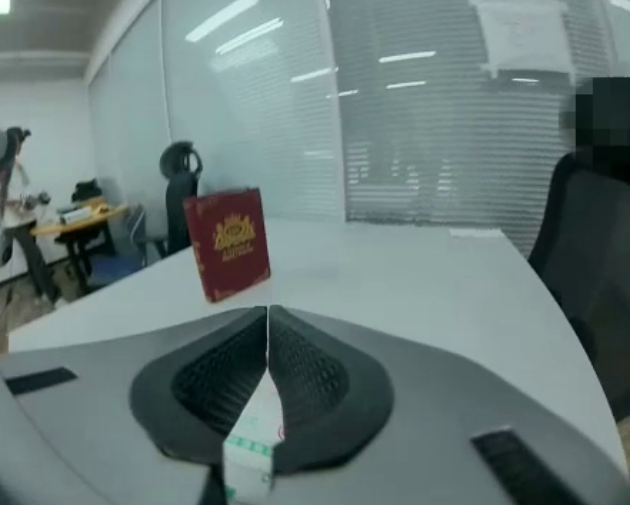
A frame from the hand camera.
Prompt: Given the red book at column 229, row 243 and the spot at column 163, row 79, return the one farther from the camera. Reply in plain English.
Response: Comparing the red book at column 229, row 243 with the spot at column 163, row 79, the object at greater depth is the spot at column 163, row 79.

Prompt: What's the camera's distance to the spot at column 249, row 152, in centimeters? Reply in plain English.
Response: In camera coordinates, the spot at column 249, row 152 has a depth of 88.6 cm.

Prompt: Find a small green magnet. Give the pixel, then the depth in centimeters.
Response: I don't see the small green magnet anywhere in the frame.

